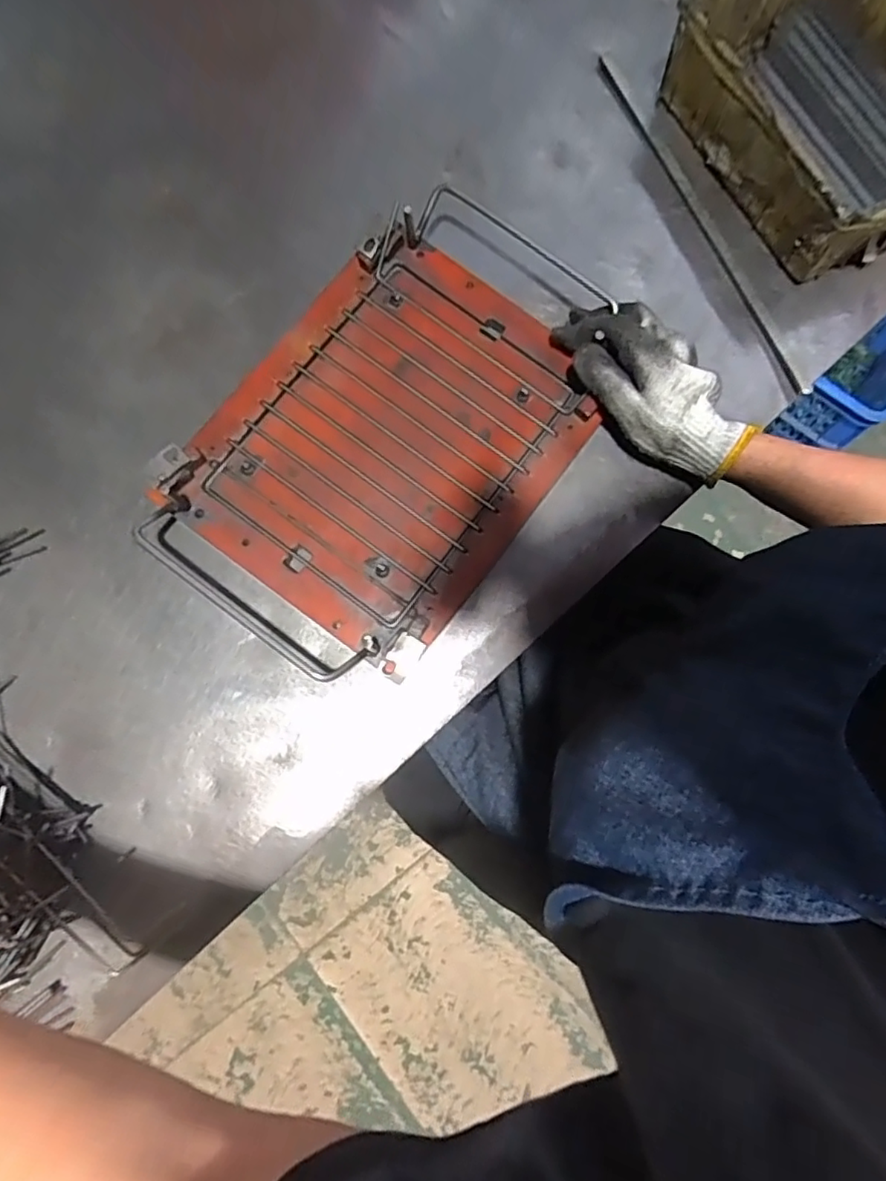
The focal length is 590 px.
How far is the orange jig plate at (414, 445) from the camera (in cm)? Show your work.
Endpoints: (505, 295), (278, 597)
Actual size ≈ 29.7 cm
Size in the image = √((505 − 278)² + (597 − 295)²) = 378 px
Depth = focal length × actual size / size in the image = 590 × 29.7 / 378 = 46.4 cm
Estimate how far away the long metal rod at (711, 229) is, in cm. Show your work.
Endpoints: (601, 54), (804, 394)
Actual size ≈ 34.7 cm
Size in the image = √((804 − 601)² + (394 − 54)²) = 396 px
Depth = focal length × actual size / size in the image = 590 × 34.7 / 396 = 51.7 cm
